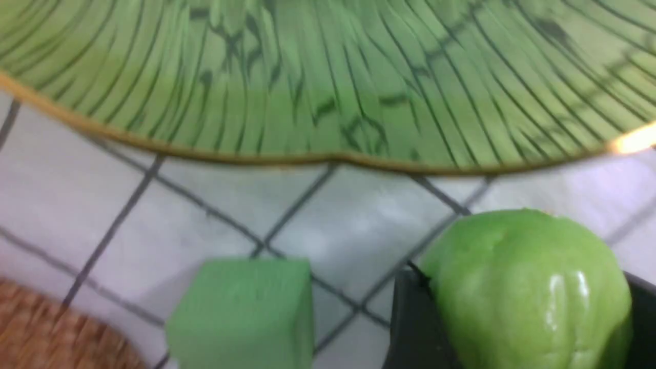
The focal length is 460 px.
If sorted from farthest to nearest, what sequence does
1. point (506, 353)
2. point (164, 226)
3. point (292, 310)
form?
point (164, 226) > point (292, 310) > point (506, 353)

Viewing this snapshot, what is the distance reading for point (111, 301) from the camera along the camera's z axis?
16.3 cm

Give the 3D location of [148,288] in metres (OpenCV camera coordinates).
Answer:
(-0.062, 0.034, 0.159)

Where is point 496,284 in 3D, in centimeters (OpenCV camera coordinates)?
(3.4, 1.9, 9.6)

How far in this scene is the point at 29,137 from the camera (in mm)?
141

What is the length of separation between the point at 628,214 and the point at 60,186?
17.4 cm

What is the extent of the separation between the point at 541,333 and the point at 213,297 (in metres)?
0.084

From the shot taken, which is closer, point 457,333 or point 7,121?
point 457,333

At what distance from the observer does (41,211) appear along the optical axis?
0.496ft

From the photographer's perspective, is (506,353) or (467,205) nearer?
(506,353)

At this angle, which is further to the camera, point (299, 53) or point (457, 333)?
point (299, 53)

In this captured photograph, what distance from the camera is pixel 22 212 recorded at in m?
0.152

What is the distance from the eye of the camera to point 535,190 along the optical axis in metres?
0.138

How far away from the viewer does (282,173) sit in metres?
0.140

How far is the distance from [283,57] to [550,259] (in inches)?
3.38

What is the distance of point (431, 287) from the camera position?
105 mm

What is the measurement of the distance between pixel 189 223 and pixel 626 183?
13.3 centimetres

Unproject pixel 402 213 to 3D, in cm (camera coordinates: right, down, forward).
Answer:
(2.2, 0.7, 14.3)

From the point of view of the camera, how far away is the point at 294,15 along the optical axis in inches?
5.10

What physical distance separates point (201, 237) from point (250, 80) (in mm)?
54

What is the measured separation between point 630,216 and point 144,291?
0.157 meters

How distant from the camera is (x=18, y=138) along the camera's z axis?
0.141m

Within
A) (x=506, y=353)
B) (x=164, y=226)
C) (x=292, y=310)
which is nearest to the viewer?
(x=506, y=353)
